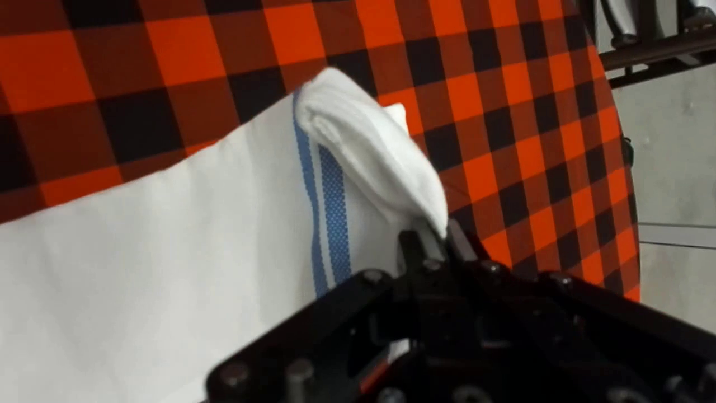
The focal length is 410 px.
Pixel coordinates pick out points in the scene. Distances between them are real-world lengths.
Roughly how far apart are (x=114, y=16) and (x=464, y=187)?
1.011ft

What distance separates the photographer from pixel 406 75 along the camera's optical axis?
0.361 metres

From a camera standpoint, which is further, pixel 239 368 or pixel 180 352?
pixel 180 352

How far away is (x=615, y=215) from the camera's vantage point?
53.5cm

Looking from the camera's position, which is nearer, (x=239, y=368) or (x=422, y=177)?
(x=239, y=368)

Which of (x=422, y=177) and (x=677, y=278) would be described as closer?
(x=422, y=177)

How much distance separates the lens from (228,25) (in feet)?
0.930

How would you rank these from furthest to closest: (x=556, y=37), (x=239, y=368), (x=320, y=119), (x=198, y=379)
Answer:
(x=556, y=37) > (x=198, y=379) > (x=320, y=119) > (x=239, y=368)

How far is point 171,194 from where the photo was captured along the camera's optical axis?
0.850ft

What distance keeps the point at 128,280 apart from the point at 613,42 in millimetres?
1352

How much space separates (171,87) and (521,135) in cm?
34.4

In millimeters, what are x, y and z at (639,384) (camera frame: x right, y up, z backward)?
(53, -34, -77)

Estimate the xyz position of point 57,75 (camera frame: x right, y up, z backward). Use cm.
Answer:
(-17.2, 7.2, -23.5)

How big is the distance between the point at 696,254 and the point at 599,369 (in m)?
2.956

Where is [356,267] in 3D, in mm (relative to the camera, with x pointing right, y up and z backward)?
(-1, -28, -174)

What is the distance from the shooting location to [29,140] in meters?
0.229

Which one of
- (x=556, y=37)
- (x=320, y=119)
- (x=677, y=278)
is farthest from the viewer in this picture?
(x=677, y=278)

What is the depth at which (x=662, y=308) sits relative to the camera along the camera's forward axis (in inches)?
85.57

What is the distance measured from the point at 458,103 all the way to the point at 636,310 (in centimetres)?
31.2

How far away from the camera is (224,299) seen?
10.54 inches

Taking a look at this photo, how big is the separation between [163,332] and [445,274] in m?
0.202

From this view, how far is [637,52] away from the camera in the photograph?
3.877ft

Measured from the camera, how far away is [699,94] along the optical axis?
2429mm
